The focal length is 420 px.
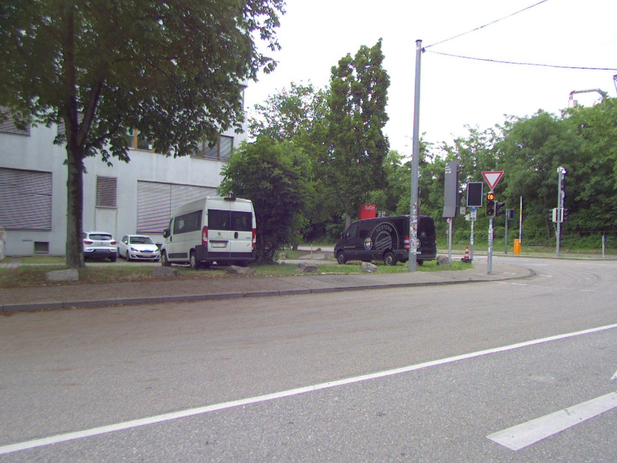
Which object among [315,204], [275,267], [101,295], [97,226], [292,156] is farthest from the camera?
[315,204]

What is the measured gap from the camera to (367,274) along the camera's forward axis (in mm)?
14597

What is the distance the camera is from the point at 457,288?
12521 millimetres

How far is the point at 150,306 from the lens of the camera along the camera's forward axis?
8296 millimetres

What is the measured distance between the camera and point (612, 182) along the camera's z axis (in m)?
33.9

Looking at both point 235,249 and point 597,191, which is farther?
point 597,191

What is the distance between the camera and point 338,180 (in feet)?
91.4

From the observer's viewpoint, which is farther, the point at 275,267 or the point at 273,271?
the point at 275,267

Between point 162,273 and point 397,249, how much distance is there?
10.8 m

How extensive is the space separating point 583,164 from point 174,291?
39078 mm

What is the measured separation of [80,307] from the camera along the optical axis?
7.96 metres

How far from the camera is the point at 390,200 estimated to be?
63.6 m

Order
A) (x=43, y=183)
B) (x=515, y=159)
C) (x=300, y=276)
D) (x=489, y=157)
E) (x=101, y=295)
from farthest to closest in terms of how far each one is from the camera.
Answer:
(x=489, y=157)
(x=515, y=159)
(x=43, y=183)
(x=300, y=276)
(x=101, y=295)

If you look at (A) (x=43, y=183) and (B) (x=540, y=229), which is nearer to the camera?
(A) (x=43, y=183)

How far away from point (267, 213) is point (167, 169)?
42.0 feet

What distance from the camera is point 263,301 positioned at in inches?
363

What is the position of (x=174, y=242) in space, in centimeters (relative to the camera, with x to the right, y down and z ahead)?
(-512, 42, 1578)

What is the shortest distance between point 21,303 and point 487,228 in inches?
1811

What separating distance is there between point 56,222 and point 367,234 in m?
18.8

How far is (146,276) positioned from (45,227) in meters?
17.4

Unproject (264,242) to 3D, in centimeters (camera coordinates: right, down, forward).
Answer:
(-199, 48, 1859)

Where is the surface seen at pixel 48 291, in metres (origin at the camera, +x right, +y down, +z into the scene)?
(-5.65, 1.26, 8.79)

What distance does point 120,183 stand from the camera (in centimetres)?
2706
